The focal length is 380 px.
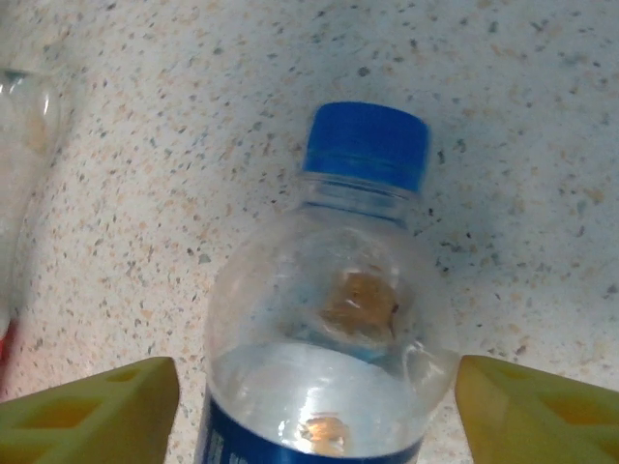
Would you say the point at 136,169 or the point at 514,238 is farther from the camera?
the point at 136,169

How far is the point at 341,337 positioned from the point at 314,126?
0.075 m

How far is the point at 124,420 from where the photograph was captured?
0.068m

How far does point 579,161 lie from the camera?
0.109 metres

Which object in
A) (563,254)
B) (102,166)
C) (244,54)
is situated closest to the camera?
(563,254)

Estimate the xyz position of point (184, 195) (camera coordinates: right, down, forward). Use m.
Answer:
(-0.051, -0.016, 0.151)

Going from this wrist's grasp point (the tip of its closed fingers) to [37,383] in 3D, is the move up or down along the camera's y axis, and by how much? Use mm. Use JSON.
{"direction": "down", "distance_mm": 36}

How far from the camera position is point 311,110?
134mm

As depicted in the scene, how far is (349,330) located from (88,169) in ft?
0.467

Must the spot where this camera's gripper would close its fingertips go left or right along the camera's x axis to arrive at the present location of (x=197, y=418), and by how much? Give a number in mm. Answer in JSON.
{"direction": "left", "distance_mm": 47}

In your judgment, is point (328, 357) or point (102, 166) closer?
point (328, 357)

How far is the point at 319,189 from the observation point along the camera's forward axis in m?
0.126

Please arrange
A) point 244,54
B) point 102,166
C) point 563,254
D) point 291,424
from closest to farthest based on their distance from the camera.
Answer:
point 291,424, point 563,254, point 244,54, point 102,166

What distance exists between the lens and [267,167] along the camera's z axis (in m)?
0.140

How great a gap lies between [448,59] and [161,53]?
4.42 inches

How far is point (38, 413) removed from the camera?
0.221 feet

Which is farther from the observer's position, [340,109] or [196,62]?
[196,62]

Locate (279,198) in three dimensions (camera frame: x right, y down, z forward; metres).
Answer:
(-0.012, -0.014, 0.138)

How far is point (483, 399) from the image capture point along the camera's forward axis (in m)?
0.081

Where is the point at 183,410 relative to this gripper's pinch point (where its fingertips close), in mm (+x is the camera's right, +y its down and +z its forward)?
(-53, 36, 60)

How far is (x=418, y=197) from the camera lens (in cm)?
12.3

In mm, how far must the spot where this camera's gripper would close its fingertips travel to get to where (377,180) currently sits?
60

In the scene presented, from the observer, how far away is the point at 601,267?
10.7cm

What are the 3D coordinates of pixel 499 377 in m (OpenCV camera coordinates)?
(0.038, 0.029, 0.077)

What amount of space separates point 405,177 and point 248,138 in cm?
6.1

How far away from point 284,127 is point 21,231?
14.2cm

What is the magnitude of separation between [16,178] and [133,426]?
0.548 ft
